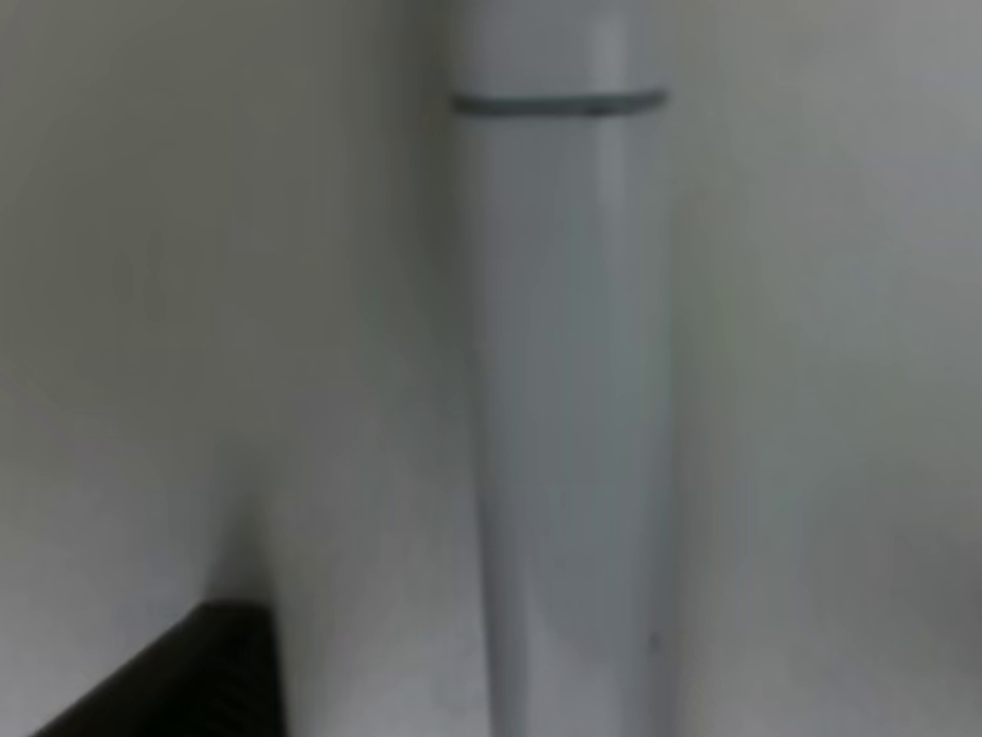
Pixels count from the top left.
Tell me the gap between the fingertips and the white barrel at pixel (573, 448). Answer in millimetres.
I'd put it at 28 millimetres.

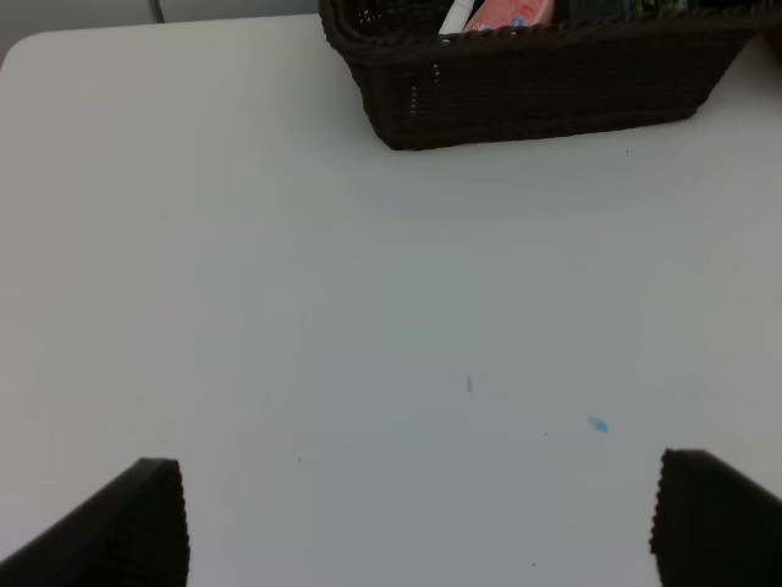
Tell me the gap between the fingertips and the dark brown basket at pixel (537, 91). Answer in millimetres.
I'd put it at 424 millimetres.

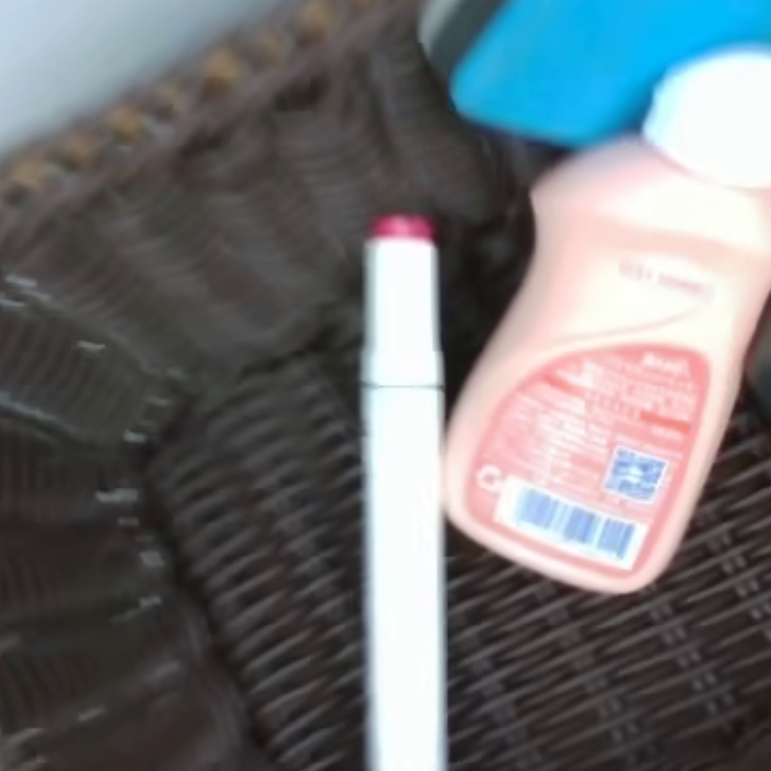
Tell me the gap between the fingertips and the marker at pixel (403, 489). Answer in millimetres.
I'd put it at 161 millimetres.

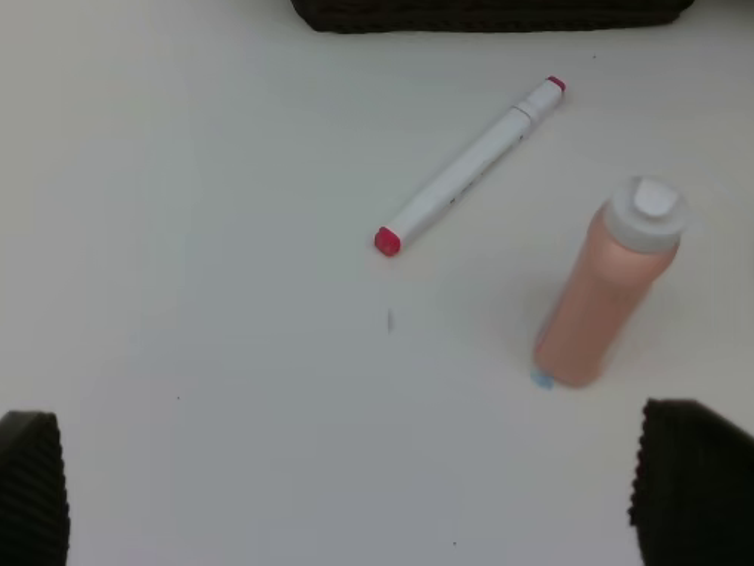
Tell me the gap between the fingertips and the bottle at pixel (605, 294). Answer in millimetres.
I'd put it at 249 millimetres.

